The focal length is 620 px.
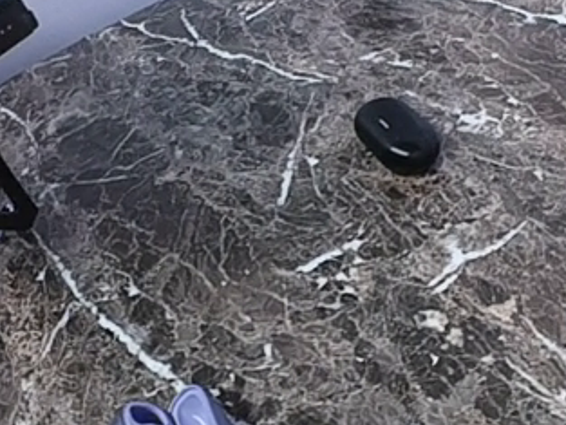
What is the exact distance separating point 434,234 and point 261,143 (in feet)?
0.471

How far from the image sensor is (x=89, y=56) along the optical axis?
0.582 metres

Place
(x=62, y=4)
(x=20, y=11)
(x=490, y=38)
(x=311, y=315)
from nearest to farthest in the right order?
(x=311, y=315) → (x=20, y=11) → (x=490, y=38) → (x=62, y=4)

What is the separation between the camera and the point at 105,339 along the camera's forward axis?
326 mm

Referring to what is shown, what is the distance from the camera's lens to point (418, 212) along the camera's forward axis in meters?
0.347

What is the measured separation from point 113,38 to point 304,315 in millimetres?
410

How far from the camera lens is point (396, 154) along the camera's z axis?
0.361 m

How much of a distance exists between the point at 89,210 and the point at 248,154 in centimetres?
11.5

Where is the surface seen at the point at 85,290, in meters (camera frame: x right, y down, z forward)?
(-0.118, 0.046, 0.357)

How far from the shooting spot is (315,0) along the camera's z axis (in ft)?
1.853

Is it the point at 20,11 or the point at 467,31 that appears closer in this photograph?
the point at 20,11

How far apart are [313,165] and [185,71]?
183mm

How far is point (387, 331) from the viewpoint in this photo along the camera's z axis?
0.295 metres

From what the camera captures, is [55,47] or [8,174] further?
[55,47]

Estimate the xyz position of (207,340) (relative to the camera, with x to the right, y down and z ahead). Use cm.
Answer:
(-3.9, 6.6, 31.4)

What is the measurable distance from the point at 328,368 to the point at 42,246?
0.216 meters

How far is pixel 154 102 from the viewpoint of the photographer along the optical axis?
48.9cm

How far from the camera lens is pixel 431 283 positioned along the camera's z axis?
1.019 ft

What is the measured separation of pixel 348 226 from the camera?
0.351 m

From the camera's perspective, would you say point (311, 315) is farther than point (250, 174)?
No

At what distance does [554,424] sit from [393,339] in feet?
0.287

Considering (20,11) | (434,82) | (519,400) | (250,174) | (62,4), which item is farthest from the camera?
(62,4)

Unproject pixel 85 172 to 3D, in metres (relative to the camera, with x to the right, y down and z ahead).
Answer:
(-0.145, -0.029, 0.441)
